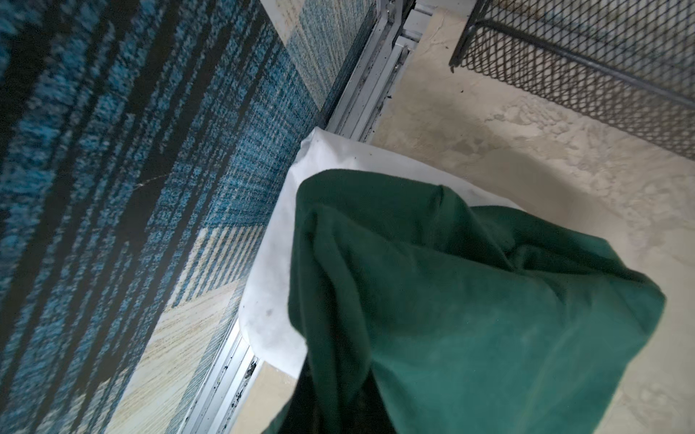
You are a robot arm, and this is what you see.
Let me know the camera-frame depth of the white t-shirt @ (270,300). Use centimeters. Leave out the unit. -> 23.1
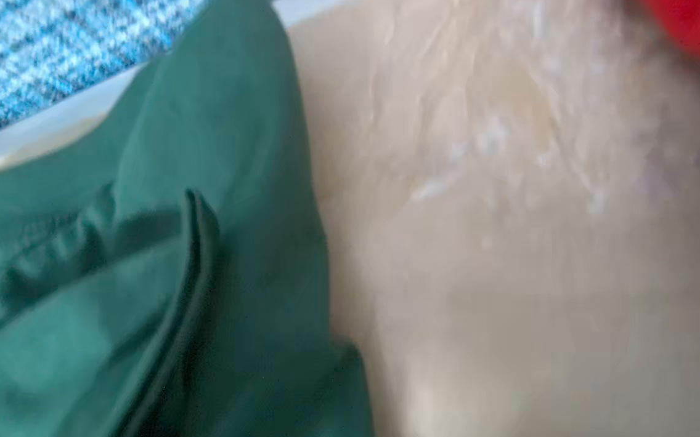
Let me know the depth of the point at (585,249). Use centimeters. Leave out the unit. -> 10.1
